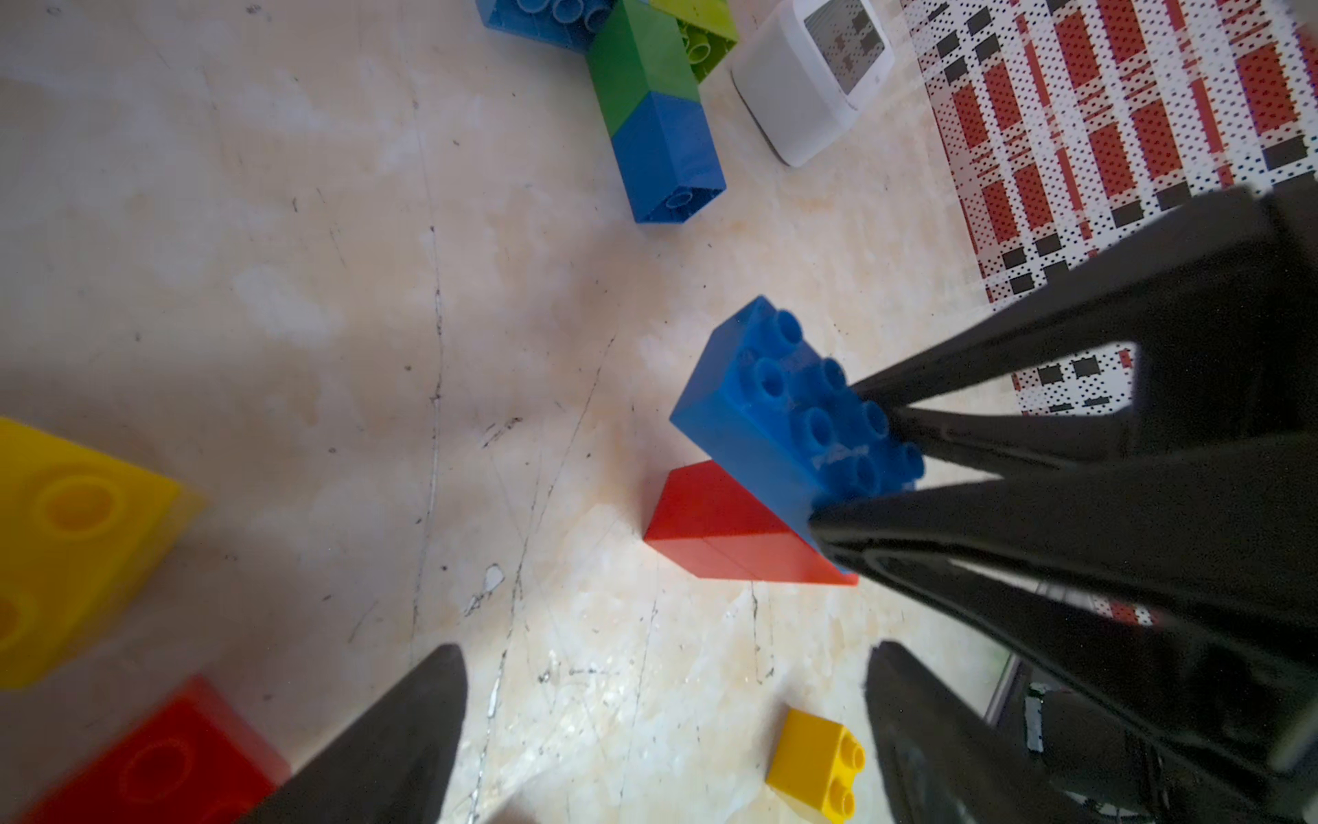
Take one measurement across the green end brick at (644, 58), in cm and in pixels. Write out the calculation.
True size ≈ 4.3 cm
Edges: (591, 75), (684, 47)
Size in pixels = sqrt((684 - 591)^2 + (75 - 47)^2) = 97 px
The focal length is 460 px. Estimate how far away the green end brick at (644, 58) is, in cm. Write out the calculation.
Distance = focal length * true size / size in pixels = 460 * 4.3 / 97 = 20.4 cm
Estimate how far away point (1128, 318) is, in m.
0.083
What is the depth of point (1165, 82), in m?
0.445
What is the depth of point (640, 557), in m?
0.182
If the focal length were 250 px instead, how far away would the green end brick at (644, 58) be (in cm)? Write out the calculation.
Distance = focal length * true size / size in pixels = 250 * 4.3 / 97 = 11.1 cm
